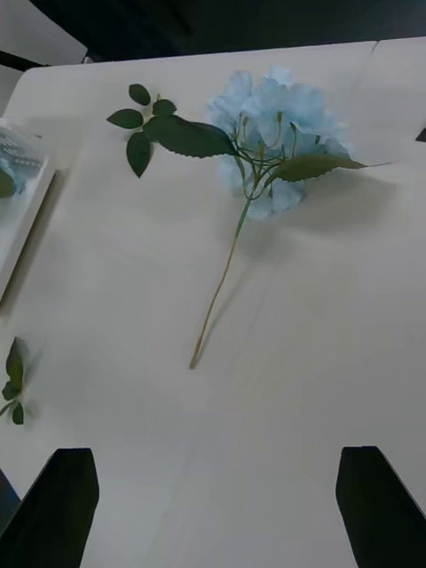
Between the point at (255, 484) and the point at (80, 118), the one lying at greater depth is the point at (80, 118).
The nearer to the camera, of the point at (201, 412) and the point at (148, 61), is the point at (201, 412).
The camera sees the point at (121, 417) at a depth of 44.1 cm.
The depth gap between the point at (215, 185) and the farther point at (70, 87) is 27.7 cm.
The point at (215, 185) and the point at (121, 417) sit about 32.0 cm from each other.
